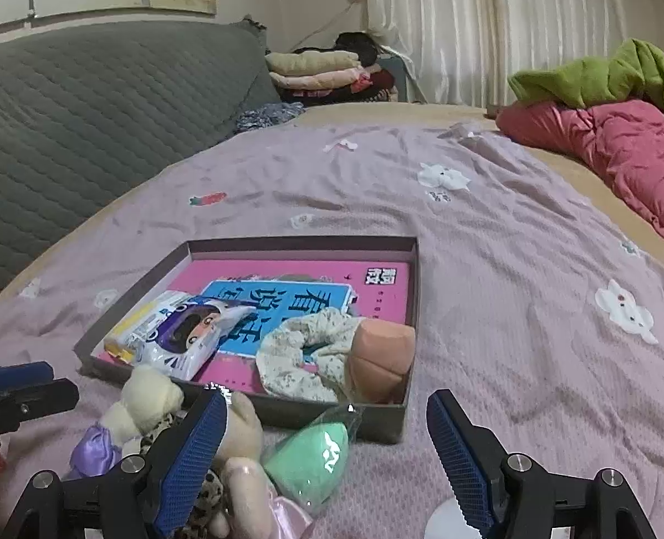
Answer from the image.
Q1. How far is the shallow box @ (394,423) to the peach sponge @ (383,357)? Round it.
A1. That's roughly 4 centimeters.

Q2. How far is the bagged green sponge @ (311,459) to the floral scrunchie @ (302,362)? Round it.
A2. That's roughly 9 centimeters.

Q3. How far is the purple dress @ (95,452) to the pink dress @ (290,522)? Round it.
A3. That's roughly 13 centimeters.

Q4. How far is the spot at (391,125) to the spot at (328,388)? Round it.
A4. That's roughly 92 centimeters.

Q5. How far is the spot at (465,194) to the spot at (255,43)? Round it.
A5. That's roughly 165 centimeters.

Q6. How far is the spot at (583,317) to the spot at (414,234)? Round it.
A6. That's roughly 22 centimeters.

